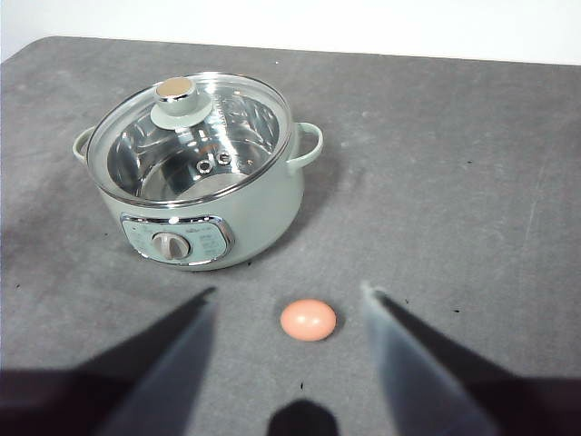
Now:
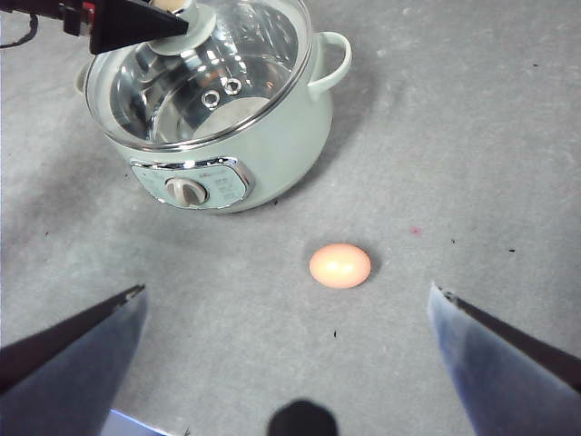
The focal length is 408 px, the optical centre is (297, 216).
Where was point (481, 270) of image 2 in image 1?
hidden
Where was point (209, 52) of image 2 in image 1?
[200, 131]
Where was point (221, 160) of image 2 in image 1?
[208, 218]
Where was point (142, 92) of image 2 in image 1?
[137, 156]
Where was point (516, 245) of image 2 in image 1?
[460, 307]
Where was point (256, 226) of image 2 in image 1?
[230, 284]
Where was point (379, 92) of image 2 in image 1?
[342, 175]
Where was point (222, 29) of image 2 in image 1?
[213, 114]
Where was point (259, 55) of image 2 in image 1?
[243, 138]
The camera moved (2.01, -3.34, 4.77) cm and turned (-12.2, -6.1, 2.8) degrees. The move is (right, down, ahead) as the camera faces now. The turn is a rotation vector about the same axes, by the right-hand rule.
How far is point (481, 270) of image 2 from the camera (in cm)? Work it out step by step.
Match in image 1: hidden, so can't triangulate
Depth by eye ≈ 38.6 cm
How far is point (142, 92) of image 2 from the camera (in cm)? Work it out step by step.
Match in image 1: (137, 156)
Lens distortion: small
Corrected for the turn = (137, 156) rotated by (12.2, 6.1, -2.8) degrees = (174, 74)
Disparity in x = 174 - 142 = 32 px
Pixels from centre = 174 - 297 = -123 px
Depth = (focal length * move right - pixels from centre * move ahead) / disparity = (408 * 2.01 - (-123) * 4.77) / 32 = (820.08 - (-586.71)) / 32 = 1406.79 / 32 = 44.0 cm
